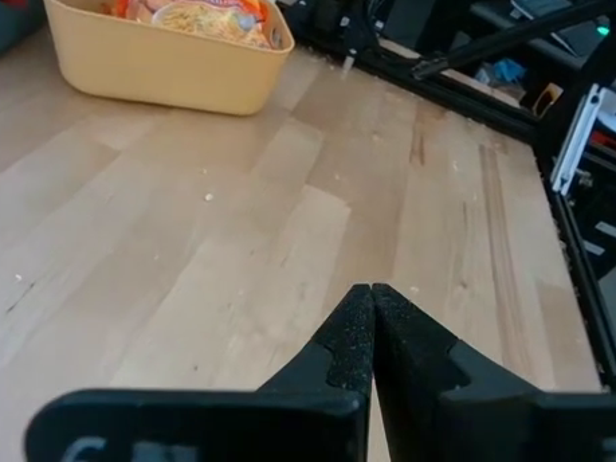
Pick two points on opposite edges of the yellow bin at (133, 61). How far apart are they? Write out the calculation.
Real size ≈ 19.1 cm
Edge pixels: (51, 31), (283, 61)
Size in pixels = √((283 − 51)² + (61 − 31)²) = 234 px
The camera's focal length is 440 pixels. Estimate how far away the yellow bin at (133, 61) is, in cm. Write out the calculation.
Distance from the camera = focal length × real size ÷ size in pixels = 440 × 19.1 ÷ 234 = 35.9 cm
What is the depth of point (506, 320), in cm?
36.7
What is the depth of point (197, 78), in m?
0.394
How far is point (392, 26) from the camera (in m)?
1.044
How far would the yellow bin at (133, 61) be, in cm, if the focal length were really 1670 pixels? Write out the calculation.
Distance from the camera = focal length × real size ÷ size in pixels = 1670 × 19.1 ÷ 234 = 136.3 cm
